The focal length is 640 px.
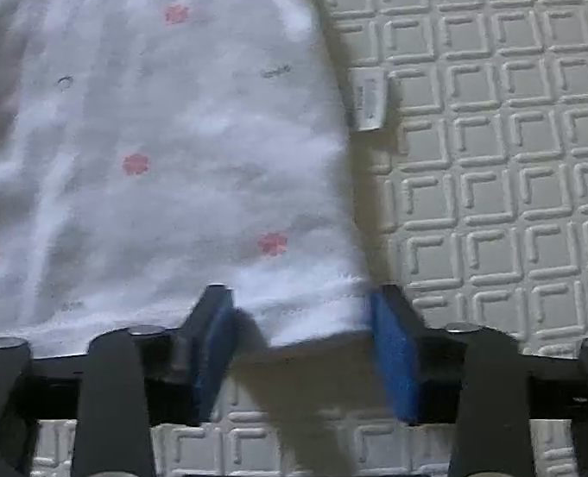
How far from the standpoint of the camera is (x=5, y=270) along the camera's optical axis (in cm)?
19.0

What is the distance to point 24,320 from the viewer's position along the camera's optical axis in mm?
187

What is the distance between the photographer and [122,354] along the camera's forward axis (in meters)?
0.088

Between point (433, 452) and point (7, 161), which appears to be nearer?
point (433, 452)

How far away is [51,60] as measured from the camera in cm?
20.0

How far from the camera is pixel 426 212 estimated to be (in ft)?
0.598

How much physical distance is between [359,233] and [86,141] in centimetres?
9.0

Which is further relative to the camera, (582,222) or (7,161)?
(7,161)

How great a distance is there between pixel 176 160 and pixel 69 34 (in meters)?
0.062

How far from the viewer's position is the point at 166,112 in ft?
0.628

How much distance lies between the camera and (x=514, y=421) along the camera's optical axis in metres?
0.070

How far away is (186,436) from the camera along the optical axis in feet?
0.593

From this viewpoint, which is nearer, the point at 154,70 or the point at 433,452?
the point at 433,452

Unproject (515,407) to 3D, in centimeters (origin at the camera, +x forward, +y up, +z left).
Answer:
(7.3, -2.1, -2.6)

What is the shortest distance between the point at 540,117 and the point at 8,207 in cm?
16.9

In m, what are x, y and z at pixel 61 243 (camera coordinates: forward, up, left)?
(0.190, -0.003, 0.071)

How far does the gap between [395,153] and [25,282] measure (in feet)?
0.394

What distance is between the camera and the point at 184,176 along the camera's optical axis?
18.7cm

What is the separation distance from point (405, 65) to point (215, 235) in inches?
3.05

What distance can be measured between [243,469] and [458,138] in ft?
0.378

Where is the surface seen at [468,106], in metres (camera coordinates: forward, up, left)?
(0.186, 0.039, -0.052)
